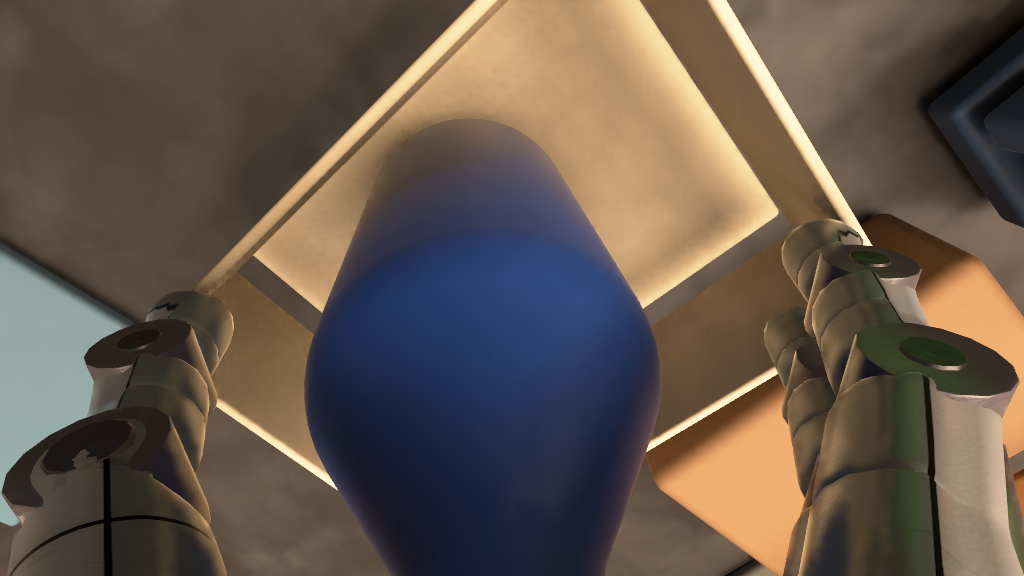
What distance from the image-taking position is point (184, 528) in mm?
65

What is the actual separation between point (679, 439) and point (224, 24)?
216mm

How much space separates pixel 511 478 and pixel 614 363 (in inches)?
1.01

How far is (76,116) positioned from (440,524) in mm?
205

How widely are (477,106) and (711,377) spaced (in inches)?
4.46

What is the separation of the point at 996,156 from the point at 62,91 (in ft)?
1.026

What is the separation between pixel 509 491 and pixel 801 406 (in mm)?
68

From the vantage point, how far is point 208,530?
0.070m

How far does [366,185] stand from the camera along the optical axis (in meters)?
0.184

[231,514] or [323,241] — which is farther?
[231,514]

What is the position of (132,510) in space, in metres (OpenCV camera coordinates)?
(-0.047, 0.028, 0.064)

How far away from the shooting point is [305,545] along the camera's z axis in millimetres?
284

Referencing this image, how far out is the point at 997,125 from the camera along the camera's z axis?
0.487 ft

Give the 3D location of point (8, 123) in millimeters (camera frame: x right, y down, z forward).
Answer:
(-177, -58, 182)

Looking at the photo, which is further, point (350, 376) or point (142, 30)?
point (142, 30)

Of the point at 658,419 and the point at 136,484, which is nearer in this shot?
the point at 136,484

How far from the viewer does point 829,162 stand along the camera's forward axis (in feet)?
0.623

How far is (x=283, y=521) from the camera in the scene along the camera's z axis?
0.275 metres

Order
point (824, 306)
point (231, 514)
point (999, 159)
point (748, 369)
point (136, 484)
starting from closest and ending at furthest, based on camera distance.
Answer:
point (136, 484) < point (824, 306) < point (748, 369) < point (999, 159) < point (231, 514)

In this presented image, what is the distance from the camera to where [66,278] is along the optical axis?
0.210 metres

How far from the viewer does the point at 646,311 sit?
218 millimetres

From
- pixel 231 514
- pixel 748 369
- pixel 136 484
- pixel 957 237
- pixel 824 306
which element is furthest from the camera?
pixel 231 514

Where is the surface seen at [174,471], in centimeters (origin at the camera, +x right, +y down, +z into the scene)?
(-5.0, 2.7, 7.7)
